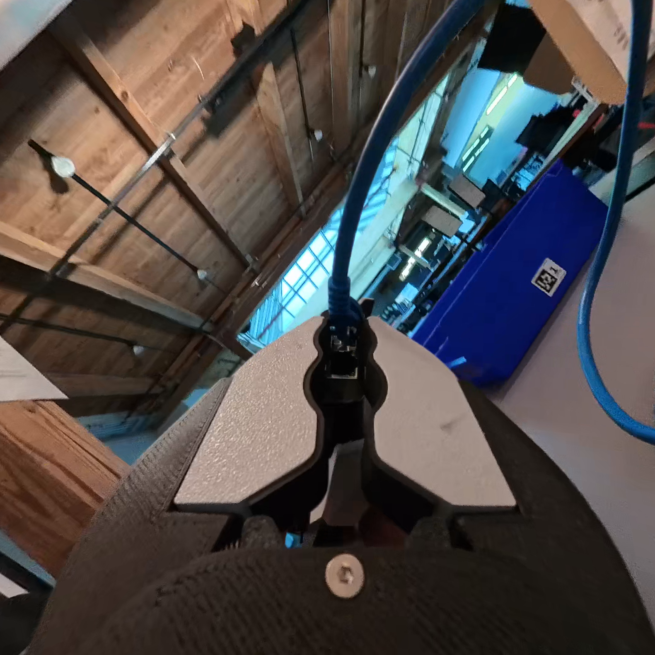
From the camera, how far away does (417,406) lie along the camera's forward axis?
83 millimetres

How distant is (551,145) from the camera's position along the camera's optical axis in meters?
3.855

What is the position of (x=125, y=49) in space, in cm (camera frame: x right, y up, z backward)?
(-136.2, 188.5, -249.0)

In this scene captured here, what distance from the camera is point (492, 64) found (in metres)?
1.654

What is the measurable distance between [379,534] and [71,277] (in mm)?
3497

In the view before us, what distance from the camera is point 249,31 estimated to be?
2.883 meters

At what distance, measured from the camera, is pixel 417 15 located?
508.7 cm

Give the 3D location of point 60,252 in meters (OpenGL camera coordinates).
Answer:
(-2.103, 0.567, -2.829)

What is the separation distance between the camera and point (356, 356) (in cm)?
12.9

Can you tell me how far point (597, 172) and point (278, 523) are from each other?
5273mm

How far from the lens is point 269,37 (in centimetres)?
287.0

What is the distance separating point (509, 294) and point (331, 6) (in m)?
4.729

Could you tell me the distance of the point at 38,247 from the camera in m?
2.551

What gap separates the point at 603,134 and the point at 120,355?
16.897 feet

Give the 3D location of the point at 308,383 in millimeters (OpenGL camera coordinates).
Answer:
(-5, -16, -93)

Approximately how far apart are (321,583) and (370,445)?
0.098 feet

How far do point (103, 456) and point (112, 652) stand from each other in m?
0.999

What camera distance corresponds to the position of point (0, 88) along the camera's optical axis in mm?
2107
